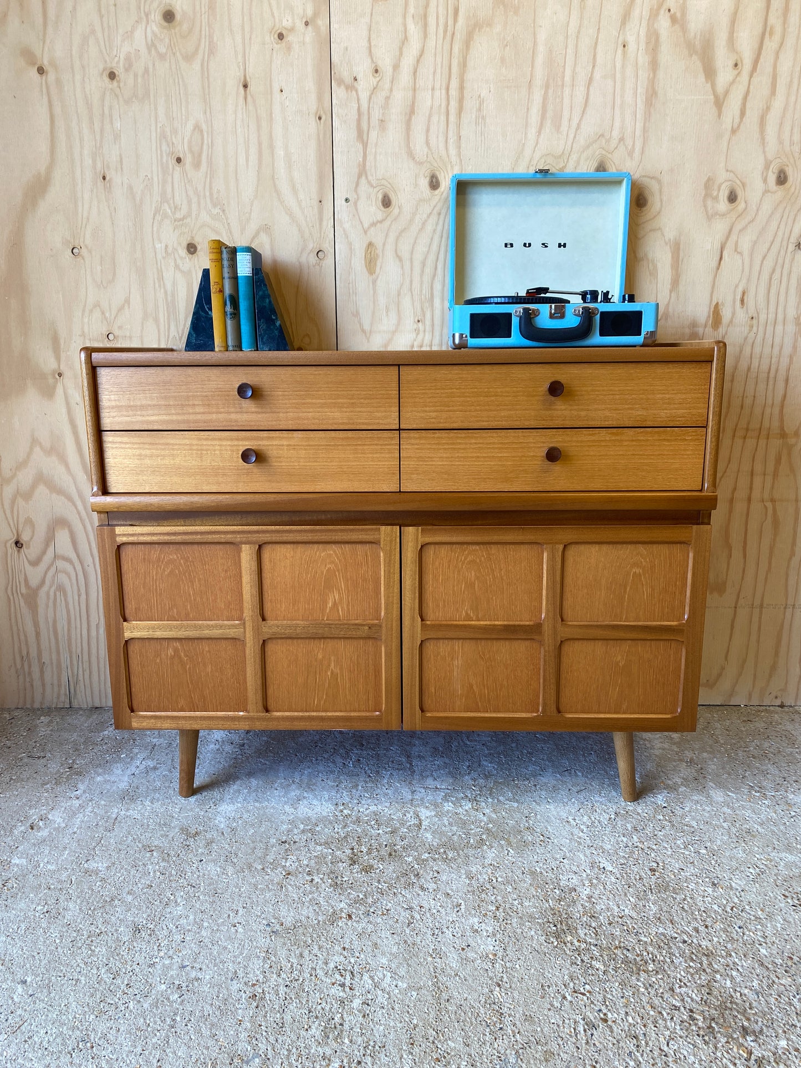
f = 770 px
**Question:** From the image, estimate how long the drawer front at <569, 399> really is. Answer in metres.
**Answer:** 0.510 m

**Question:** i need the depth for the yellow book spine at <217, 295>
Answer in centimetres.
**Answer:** 143.6 cm

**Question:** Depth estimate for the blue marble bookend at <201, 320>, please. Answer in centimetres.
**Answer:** 156.8 cm

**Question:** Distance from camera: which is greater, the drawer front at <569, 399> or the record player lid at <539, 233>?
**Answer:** the record player lid

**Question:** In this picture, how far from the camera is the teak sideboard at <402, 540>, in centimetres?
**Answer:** 132.2 cm

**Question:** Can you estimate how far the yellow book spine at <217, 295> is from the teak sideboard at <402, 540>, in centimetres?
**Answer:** 58.4 cm

